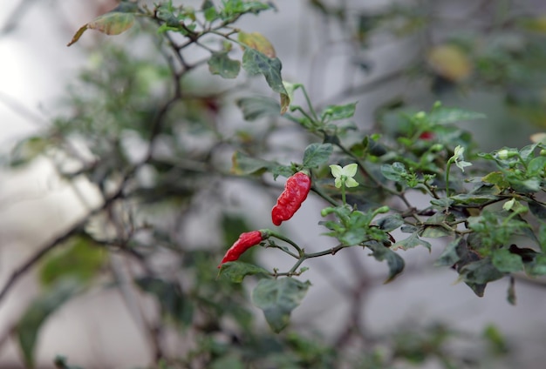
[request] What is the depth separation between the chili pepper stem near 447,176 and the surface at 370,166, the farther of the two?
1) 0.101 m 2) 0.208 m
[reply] 1
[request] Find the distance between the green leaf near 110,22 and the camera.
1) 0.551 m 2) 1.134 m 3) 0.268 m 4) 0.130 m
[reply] 1
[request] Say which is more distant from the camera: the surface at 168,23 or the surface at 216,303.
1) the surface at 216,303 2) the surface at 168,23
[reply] 1
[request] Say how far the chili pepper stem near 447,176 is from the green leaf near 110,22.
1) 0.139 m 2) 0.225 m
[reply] 2
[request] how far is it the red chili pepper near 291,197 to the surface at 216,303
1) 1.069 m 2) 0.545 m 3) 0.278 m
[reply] 3
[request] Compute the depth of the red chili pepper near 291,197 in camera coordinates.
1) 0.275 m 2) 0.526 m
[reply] 2
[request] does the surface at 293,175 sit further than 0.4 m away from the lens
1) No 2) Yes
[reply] 2
